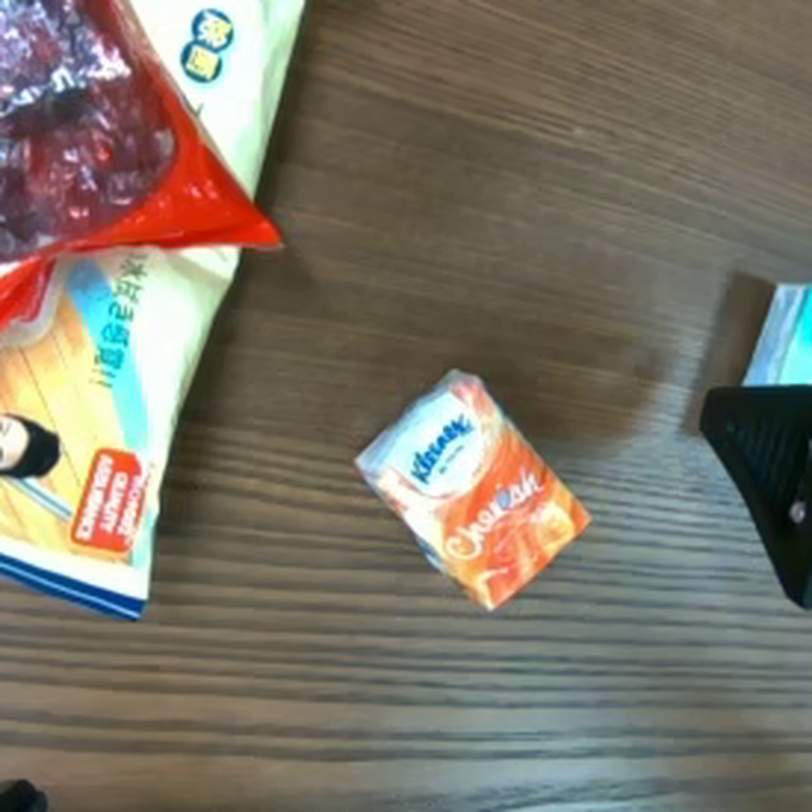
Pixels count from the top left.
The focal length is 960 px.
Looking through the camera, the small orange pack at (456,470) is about 330 mm away.
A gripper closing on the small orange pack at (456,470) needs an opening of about 50 mm.
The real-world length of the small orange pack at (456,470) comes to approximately 74 mm.
